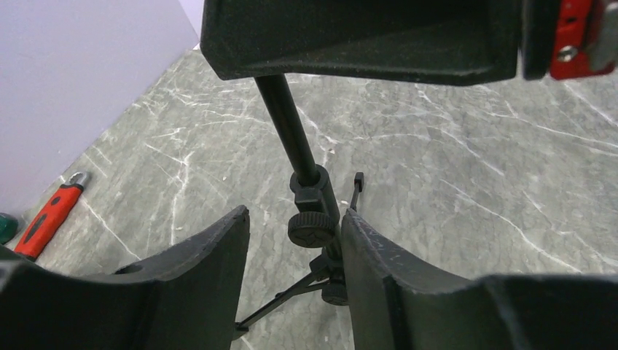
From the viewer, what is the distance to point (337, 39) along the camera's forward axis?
0.072 m

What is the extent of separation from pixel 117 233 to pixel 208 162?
13.4cm

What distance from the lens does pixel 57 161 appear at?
0.459 meters

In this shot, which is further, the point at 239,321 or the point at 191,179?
the point at 191,179

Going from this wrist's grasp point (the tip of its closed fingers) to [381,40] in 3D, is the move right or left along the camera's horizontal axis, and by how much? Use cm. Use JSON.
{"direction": "right", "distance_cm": 2.2}

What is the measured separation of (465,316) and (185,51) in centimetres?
69.1

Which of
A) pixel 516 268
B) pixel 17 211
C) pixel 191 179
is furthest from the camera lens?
pixel 17 211

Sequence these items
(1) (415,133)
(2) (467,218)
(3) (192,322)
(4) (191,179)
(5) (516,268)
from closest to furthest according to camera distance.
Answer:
(3) (192,322) → (5) (516,268) → (2) (467,218) → (1) (415,133) → (4) (191,179)

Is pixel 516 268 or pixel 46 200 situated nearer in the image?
pixel 516 268

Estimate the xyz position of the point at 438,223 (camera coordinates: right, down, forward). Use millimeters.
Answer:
(120, 43, 290)

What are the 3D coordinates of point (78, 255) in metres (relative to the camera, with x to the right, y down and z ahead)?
(-0.267, 0.091, 0.361)

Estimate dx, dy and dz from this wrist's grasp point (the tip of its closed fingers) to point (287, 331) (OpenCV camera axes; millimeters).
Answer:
(-11, 111, 112)

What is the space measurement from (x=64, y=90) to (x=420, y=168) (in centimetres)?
49.9

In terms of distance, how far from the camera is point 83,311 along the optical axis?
1.70 inches

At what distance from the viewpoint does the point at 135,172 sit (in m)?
0.430

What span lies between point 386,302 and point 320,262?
0.505ft

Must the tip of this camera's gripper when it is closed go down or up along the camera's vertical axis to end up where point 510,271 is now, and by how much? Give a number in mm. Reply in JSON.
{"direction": "down", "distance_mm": 59}

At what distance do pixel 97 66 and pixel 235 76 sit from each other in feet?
1.691

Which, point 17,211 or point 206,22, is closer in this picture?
point 206,22

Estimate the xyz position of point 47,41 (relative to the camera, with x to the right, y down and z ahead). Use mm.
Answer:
(-354, -184, 421)

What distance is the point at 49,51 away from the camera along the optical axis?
16.75 inches

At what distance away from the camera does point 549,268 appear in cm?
24.6

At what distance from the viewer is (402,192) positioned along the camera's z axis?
0.318 meters

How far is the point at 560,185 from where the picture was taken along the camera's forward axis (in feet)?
0.936

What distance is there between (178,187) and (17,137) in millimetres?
234

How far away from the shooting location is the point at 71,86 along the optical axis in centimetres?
45.7

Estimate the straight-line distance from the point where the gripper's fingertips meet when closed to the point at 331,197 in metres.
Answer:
0.019
